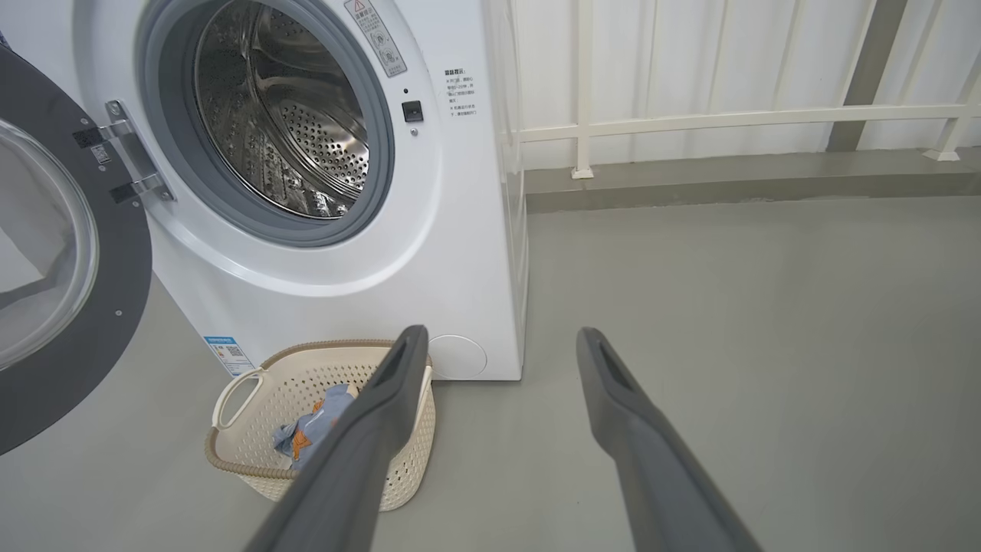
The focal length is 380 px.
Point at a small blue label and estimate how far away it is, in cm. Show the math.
Position in the image: (226, 349)
Opposite edges: (217, 336), (244, 373)
Size in the image = sqrt((244 - 217)**2 + (373 - 336)**2) = 46 px
True size ~ 8.7 cm
Depth = focal length * true size / size in the image = 380 * 8.7 / 46 = 71.9 cm
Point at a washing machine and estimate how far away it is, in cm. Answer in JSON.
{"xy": [260, 146], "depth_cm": 60.8}
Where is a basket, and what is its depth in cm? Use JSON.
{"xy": [311, 366], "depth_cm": 61.7}
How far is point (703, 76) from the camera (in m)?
1.055
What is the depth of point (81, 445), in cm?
66.2
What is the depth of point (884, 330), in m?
0.637
